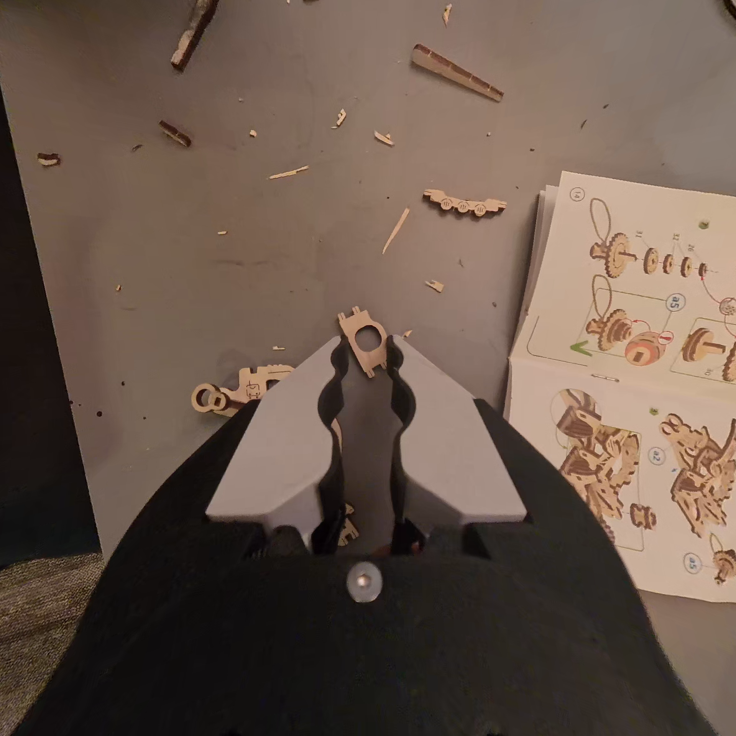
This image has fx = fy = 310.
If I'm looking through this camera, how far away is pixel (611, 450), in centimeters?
13.8 cm
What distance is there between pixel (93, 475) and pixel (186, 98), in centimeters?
20.5 cm
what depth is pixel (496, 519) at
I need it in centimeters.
6.3 cm
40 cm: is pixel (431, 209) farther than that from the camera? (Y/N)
N
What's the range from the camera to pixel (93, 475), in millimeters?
154 mm
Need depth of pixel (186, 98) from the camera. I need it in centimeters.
17.0 cm
